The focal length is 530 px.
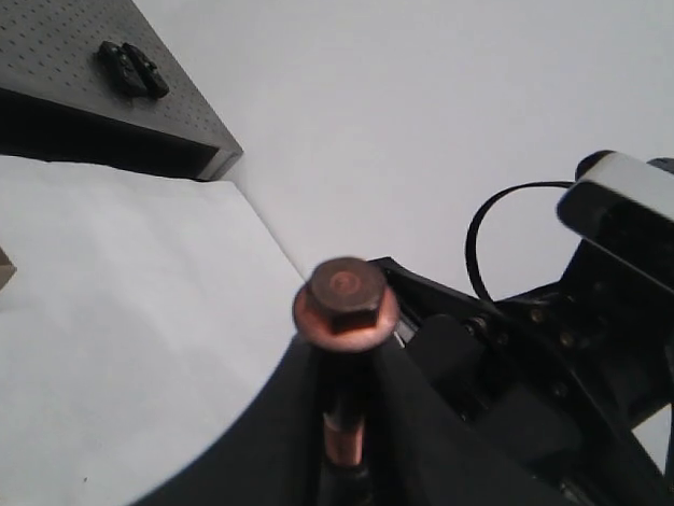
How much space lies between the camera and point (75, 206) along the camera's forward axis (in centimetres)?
57.1

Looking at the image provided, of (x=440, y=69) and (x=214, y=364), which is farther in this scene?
(x=440, y=69)

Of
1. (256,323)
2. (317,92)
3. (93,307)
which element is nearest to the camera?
(93,307)

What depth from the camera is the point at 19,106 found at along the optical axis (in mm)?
552

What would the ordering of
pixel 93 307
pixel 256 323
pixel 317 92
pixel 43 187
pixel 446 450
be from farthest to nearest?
pixel 317 92 > pixel 256 323 > pixel 43 187 > pixel 93 307 > pixel 446 450

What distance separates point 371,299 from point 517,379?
0.316 feet

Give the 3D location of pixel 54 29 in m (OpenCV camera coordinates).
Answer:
(-0.361, -0.286, 0.675)

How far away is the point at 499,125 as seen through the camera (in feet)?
2.425

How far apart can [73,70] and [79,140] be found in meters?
0.087

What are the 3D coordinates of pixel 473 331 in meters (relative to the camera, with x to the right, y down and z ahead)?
(0.046, 0.026, 0.182)

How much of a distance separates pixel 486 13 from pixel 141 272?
1.888 ft

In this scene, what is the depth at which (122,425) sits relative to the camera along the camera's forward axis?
1.436 ft

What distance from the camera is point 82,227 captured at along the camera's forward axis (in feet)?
1.823

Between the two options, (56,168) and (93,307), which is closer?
(93,307)

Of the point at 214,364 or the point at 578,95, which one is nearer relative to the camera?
the point at 214,364

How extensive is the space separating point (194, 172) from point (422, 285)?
2.371 ft

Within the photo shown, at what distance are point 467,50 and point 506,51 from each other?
0.177 ft

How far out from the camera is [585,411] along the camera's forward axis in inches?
6.11

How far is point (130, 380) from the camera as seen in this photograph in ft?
1.558

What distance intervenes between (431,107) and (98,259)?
1.639ft

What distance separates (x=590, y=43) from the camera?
0.687 meters

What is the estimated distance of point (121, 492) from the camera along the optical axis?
40.0 cm

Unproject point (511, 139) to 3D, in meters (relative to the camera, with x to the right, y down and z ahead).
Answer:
(0.242, -0.157, 0.733)
